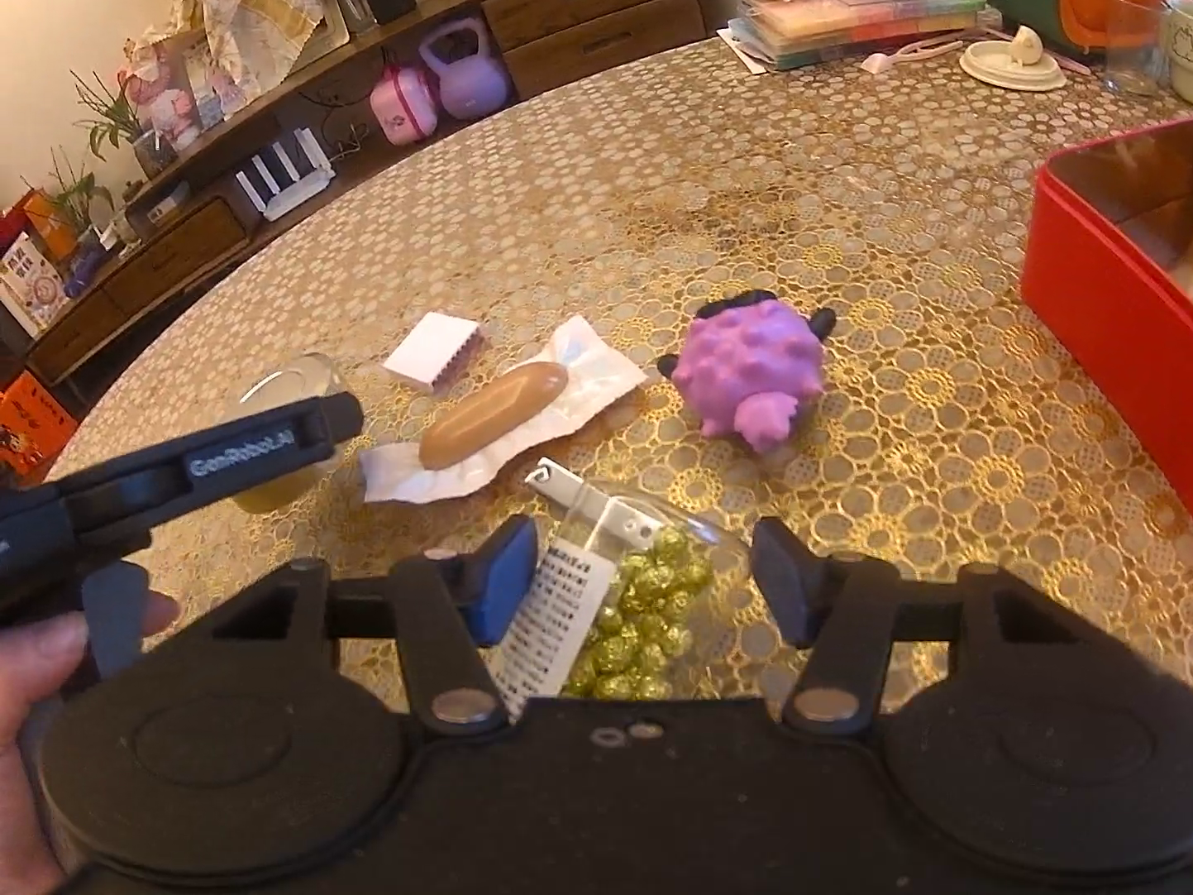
[request] For my lab report, what is the width of the purple spiky toy located at [749, 383]?
[reply] 4.9 centimeters
[request] How far is the purple spiky toy located at [749, 383] from me, looking through this camera?
[reply] 19.1 centimeters
[request] Which would the camera see as farther away: the red box located at [1158, 399] or the white wrapper located at [586, 378]?
[reply] the white wrapper
